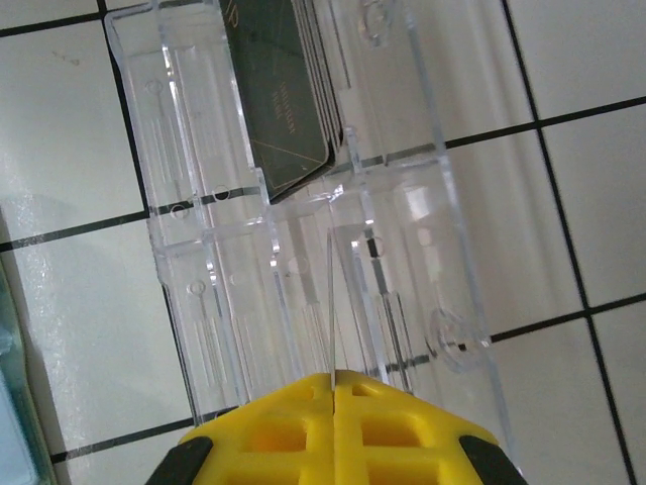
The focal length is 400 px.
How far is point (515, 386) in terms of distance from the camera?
19.6 centimetres

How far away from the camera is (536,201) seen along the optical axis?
20.2 centimetres

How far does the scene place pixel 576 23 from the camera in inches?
8.19

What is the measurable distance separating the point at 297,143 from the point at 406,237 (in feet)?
0.320

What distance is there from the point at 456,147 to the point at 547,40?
7.6cm

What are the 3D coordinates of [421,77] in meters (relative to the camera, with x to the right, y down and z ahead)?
(0.050, -0.086, 0.201)

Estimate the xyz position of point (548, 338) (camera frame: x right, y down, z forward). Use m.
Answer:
(0.113, 0.046, 0.199)

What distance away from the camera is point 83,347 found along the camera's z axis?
0.183 metres

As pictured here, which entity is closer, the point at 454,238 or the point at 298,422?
the point at 298,422

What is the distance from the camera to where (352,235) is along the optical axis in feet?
0.631

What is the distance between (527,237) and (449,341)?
0.066 meters

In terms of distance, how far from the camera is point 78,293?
184 millimetres

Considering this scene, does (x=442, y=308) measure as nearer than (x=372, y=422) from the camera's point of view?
No

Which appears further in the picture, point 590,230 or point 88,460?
point 590,230

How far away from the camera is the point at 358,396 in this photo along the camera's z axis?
78mm

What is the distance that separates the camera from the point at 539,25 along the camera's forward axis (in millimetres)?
206

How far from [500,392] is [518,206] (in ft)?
0.306
